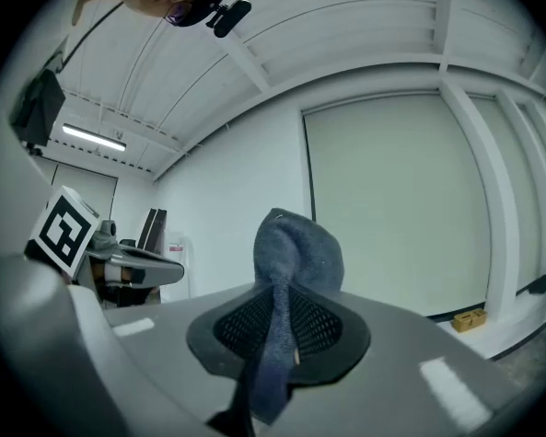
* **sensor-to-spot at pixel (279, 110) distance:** 120.1 centimetres
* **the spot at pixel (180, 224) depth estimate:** 187.2 centimetres
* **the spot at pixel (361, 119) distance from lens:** 90.6 centimetres
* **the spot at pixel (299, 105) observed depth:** 113.1 centimetres
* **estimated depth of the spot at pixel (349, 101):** 95.2 centimetres
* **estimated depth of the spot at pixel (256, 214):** 116.3 centimetres
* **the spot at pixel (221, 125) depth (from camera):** 152.3 centimetres
